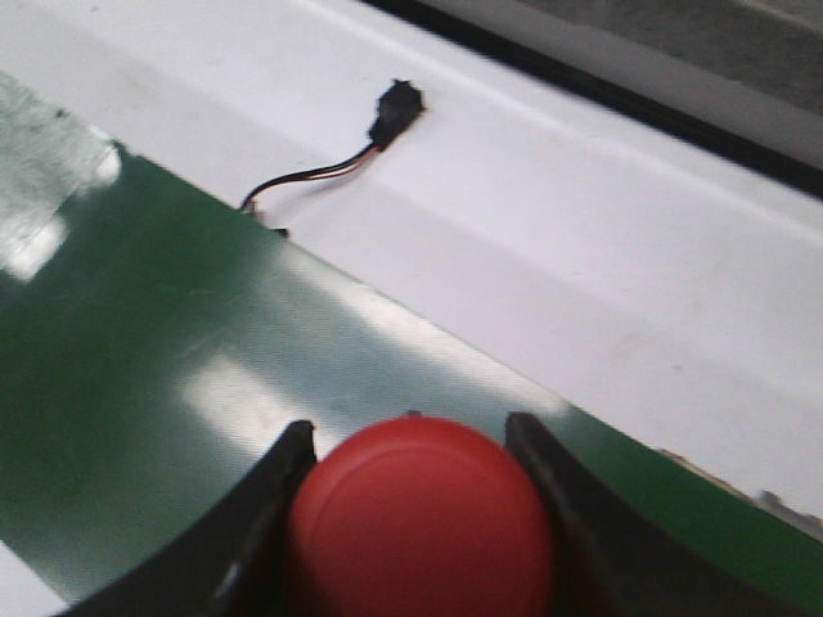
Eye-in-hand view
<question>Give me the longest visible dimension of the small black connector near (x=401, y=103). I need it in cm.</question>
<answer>About 3.7 centimeters.</answer>
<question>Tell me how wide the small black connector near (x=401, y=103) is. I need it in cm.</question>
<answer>About 2.1 centimeters.</answer>
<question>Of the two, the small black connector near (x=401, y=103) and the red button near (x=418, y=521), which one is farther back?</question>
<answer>The small black connector.</answer>
